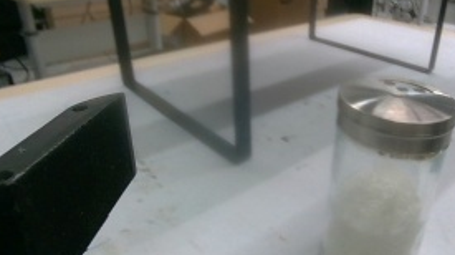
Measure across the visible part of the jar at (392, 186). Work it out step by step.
True size: about 4.4 cm
Edge pixels: (331, 180), (435, 191)
Size in pixels = sqrt((435 - 331)^2 + (191 - 180)^2) = 105 px
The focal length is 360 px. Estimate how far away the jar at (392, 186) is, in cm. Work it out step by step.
Distance from the camera = focal length * true size / size in pixels = 360 * 4.4 / 105 = 15.1 cm
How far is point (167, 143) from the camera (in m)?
0.300
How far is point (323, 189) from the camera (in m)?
0.251
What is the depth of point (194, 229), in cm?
21.4
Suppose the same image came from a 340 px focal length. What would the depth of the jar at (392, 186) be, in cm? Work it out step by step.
Distance from the camera = focal length * true size / size in pixels = 340 * 4.4 / 105 = 14.2 cm
